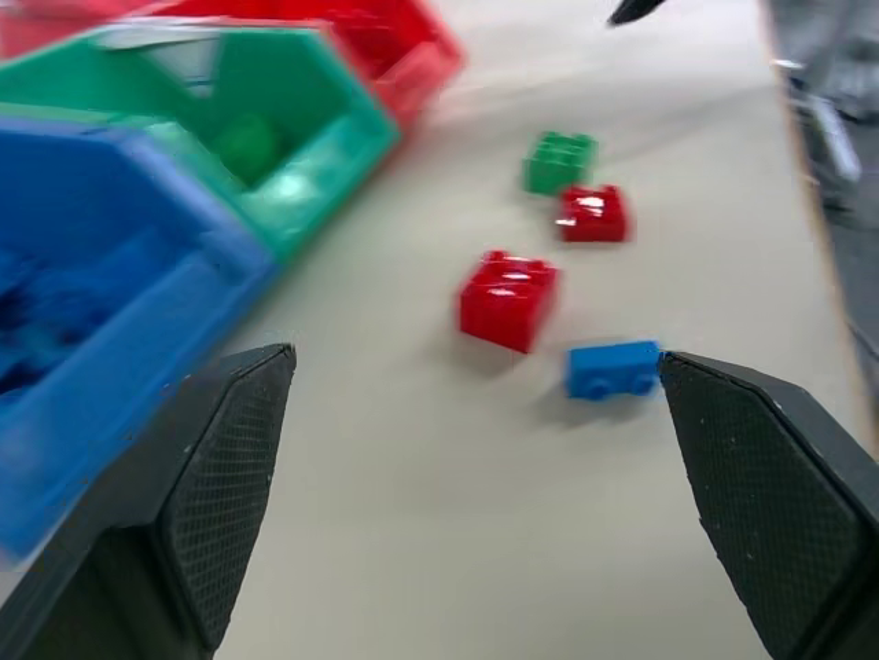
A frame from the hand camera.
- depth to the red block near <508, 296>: 20.1 centimeters
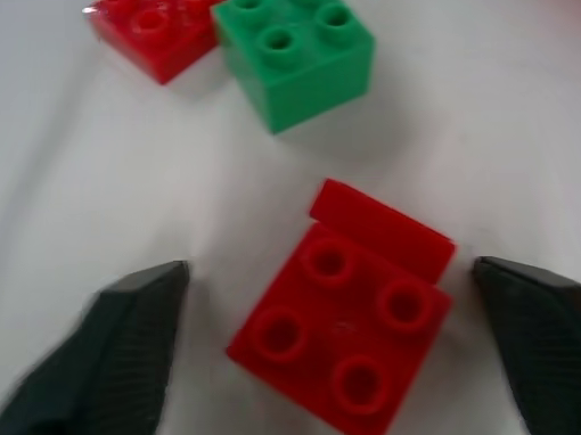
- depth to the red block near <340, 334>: 8.6 centimeters
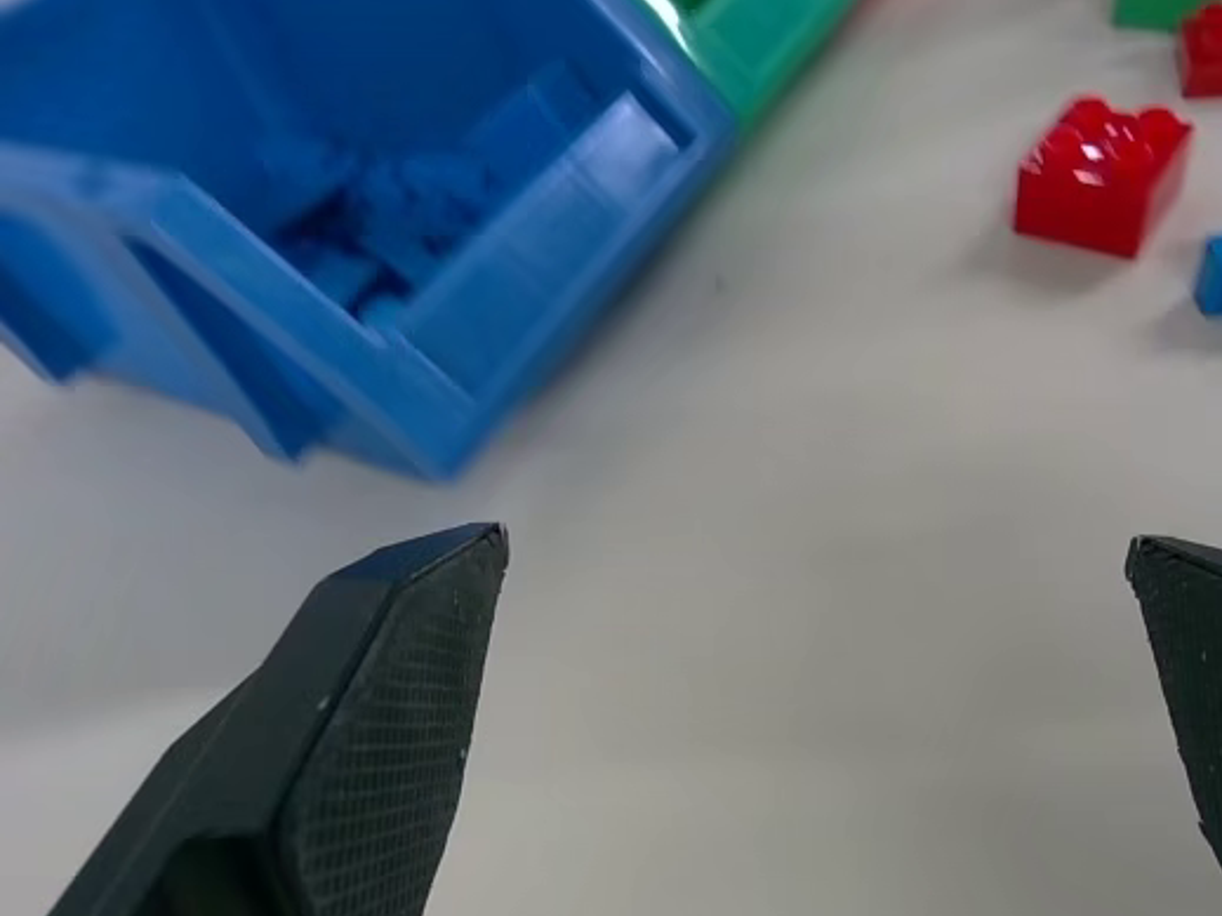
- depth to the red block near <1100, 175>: 21.2 centimeters
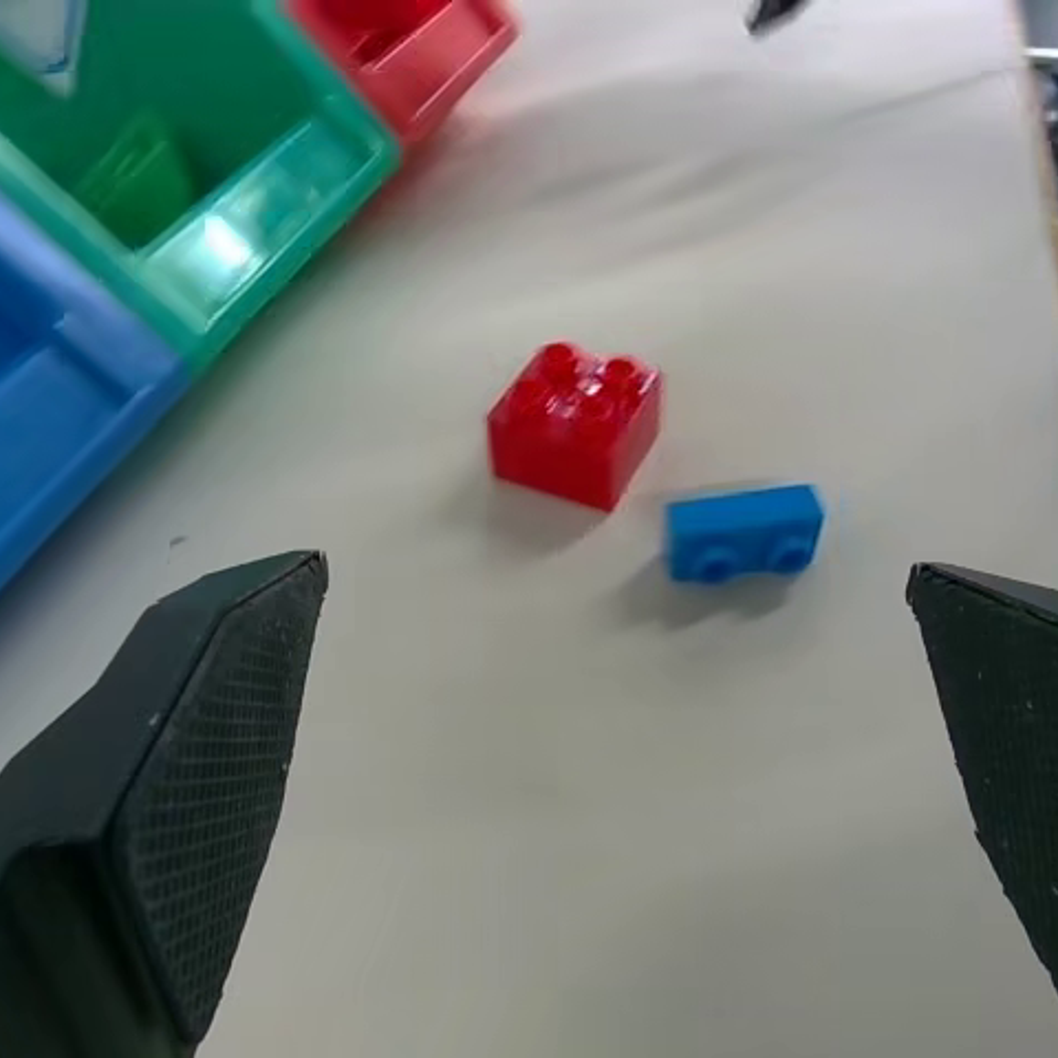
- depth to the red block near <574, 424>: 19.5 centimeters
